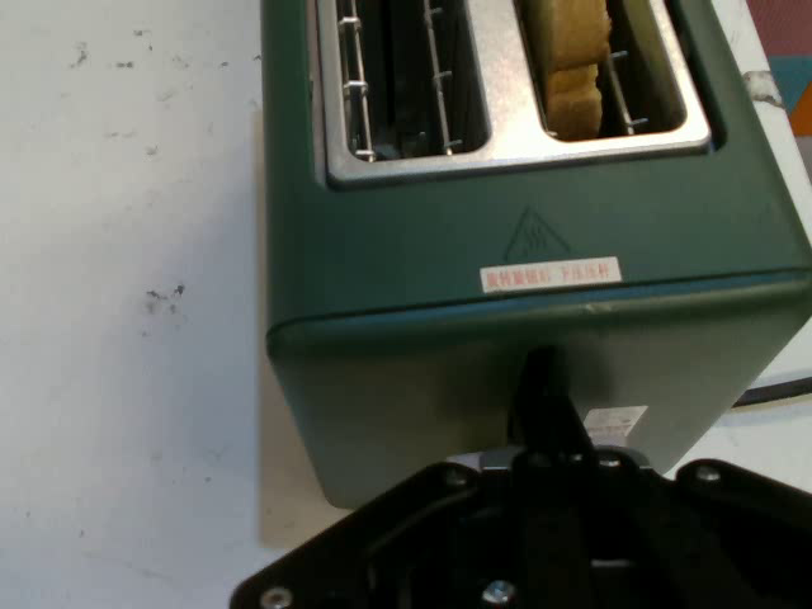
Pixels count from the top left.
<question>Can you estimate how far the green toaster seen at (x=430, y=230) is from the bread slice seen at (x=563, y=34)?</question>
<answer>2.4 inches</answer>
